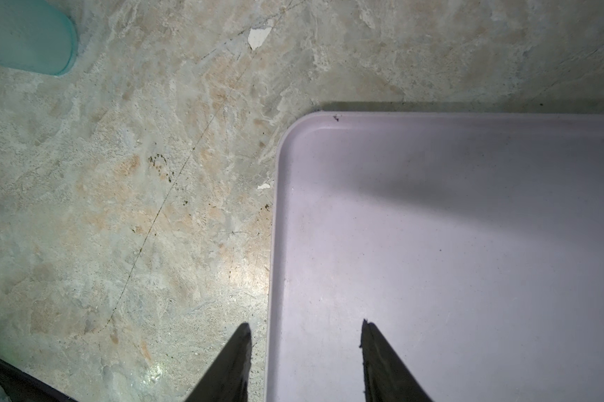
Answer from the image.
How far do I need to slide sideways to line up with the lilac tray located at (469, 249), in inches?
From here, 4.6 in right.
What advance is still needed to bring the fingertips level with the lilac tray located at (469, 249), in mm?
About 70 mm, forward only.
